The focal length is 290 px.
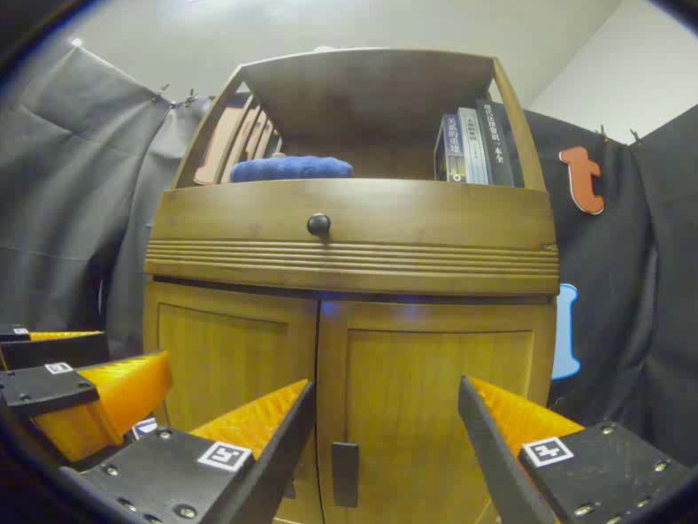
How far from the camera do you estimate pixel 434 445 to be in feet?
0.795

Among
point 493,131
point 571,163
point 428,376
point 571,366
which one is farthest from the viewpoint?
point 571,163

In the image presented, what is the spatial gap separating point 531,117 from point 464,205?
0.866 meters

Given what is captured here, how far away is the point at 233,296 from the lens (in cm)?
31.8

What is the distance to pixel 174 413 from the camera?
29.4 cm

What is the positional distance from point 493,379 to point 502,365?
2.1 centimetres

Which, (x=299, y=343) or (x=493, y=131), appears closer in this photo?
(x=299, y=343)

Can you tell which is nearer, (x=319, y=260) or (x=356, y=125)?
(x=319, y=260)

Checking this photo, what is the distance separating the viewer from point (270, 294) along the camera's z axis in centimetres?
31.5

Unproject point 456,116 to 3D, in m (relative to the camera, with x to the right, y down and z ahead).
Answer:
(0.222, -0.361, 0.505)

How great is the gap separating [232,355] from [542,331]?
1.193 ft

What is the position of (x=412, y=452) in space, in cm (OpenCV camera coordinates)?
(6.3, 24.4, 24.4)

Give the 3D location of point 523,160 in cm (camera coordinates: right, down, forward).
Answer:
(26.0, -17.9, 34.6)

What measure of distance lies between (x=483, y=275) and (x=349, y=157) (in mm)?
584

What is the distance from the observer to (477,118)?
18.75 inches

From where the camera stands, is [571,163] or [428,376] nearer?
[428,376]

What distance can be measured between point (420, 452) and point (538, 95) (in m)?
3.426

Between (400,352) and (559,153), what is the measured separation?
0.938m

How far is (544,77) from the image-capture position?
5.669 feet

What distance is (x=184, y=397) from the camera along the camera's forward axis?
301 millimetres

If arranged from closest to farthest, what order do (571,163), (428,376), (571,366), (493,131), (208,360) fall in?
(428,376) → (208,360) → (493,131) → (571,366) → (571,163)

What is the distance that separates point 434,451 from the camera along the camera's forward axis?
0.240 metres

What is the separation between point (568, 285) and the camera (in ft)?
2.015
